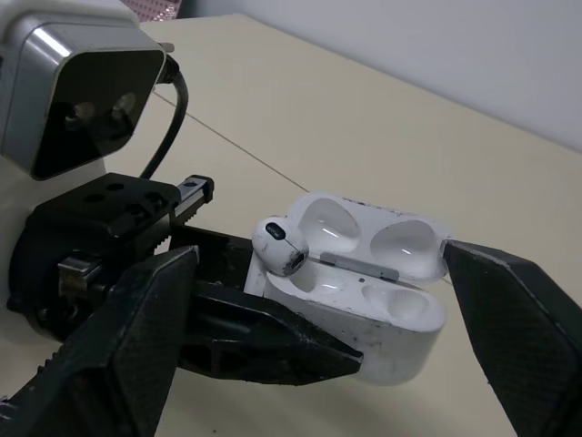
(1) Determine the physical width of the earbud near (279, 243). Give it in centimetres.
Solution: 1.4
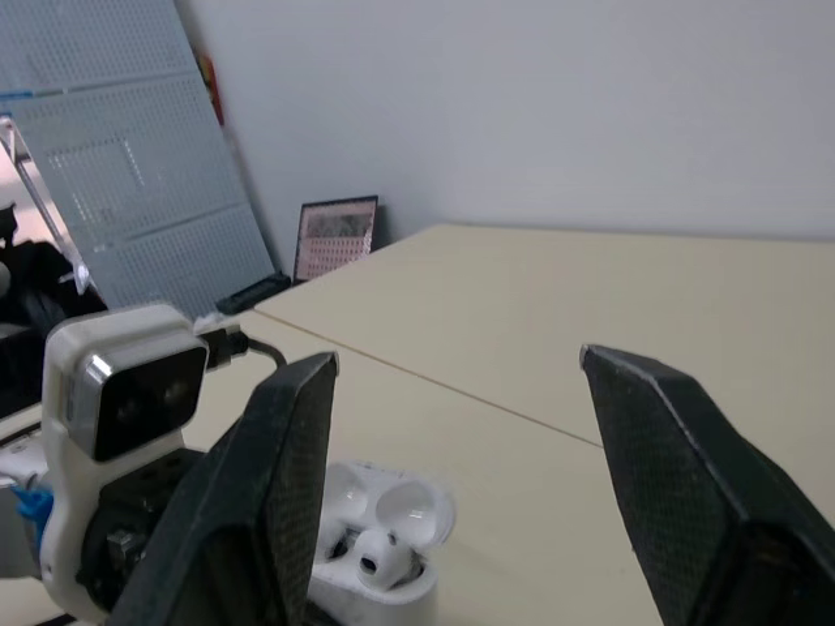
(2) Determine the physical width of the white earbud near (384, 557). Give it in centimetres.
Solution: 1.7
